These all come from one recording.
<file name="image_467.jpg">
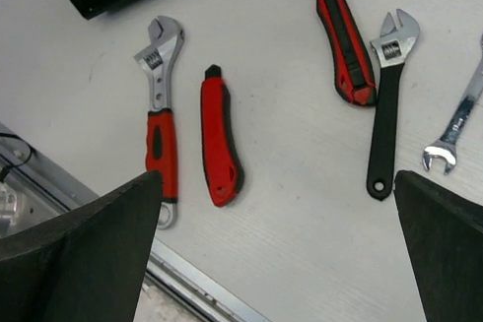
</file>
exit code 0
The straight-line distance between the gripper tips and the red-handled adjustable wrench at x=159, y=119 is 32.1 cm.
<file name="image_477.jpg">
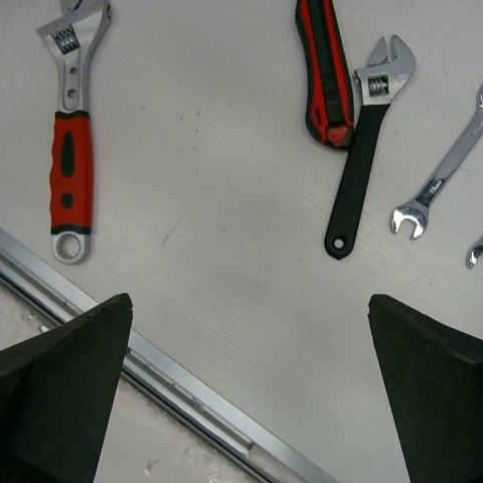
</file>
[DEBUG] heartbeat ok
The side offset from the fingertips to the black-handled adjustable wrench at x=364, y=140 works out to 9.5 cm to the right.
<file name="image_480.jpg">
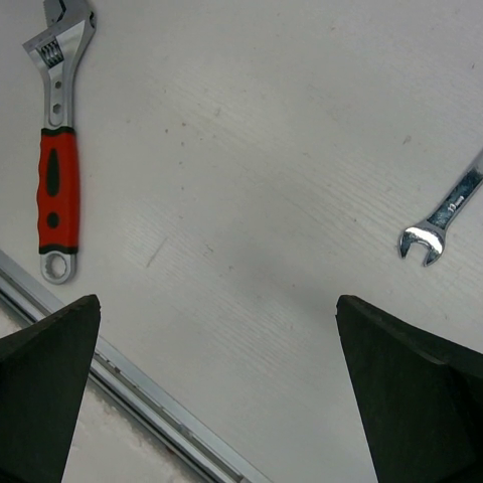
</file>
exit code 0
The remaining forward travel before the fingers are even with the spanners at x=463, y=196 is 12.2 cm.
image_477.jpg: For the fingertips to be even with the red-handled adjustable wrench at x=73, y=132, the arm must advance 21.7 cm.
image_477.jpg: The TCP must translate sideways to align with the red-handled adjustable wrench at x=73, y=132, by 15.2 cm to the left.
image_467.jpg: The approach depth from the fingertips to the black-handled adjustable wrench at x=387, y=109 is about 17.5 cm.
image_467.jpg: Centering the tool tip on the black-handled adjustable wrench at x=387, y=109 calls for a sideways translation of 10.6 cm to the right.
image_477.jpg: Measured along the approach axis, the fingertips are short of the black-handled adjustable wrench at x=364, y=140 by 19.9 cm.
